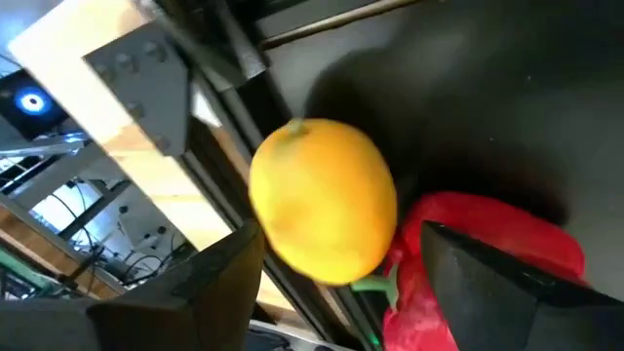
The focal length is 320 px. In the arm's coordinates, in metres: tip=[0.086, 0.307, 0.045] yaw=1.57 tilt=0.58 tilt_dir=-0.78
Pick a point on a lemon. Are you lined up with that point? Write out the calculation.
Lemon: pixel (324, 199)
Where the gripper would land: (344, 233)
Error right in the picture ≈ -0.009 m
Error up in the picture ≈ 0.011 m
Picture right, in the arm's axes = (cos(yaw), sin(yaw)) = (cos(1.57), sin(1.57)) = (0.001, 1.000)
Picture up, in the arm's axes = (-sin(yaw), cos(yaw)) = (-1.000, 0.001)
Move = error right × picture right + error up × picture up = -0.009 × (0.001, 1.000) + 0.011 × (-1.000, 0.001) = (-0.011, -0.009) m
New position = tip + move = (0.086, 0.307) + (-0.011, -0.009) = (0.075, 0.298) m
Distance to move = √((-0.011)² + (-0.009)²) = 0.014 m
Lined up (within 0.02 m)? 0.014 < 0.02, so yes
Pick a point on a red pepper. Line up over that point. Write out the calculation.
Red pepper: pixel (507, 228)
Where the gripper would land: (344, 233)
Error right in the picture ≈ 0.054 m
Error up in the picture ≈ -0.006 m
Picture right, in the arm's axes = (cos(yaw), sin(yaw)) = (cos(1.57), sin(1.57)) = (0.001, 1.000)
Picture up, in the arm's axes = (-sin(yaw), cos(yaw)) = (-1.000, 0.001)
Move = error right × picture right + error up × picture up = 0.054 × (0.001, 1.000) + (-0.006) × (-1.000, 0.001) = (0.006, 0.054) m
New position = tip + move = (0.086, 0.307) + (0.006, 0.054) = (0.092, 0.361) m
Distance to move = √(0.006² + 0.054²) = 0.054 m
Lined up already (within 0.02 m)? 0.054 ≥ 0.02, so no
